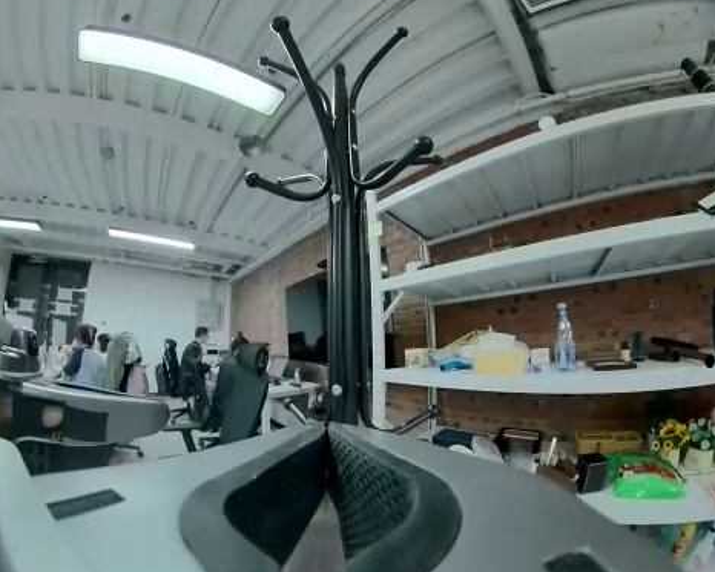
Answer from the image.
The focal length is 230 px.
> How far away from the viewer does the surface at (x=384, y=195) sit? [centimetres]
208.1 cm
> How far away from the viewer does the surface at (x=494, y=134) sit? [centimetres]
142.8 cm
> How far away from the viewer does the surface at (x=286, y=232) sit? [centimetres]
350.1 cm
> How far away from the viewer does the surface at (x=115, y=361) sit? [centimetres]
123.7 cm
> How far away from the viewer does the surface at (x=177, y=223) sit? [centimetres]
280.1 cm
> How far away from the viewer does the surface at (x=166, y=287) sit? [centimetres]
374.4 cm
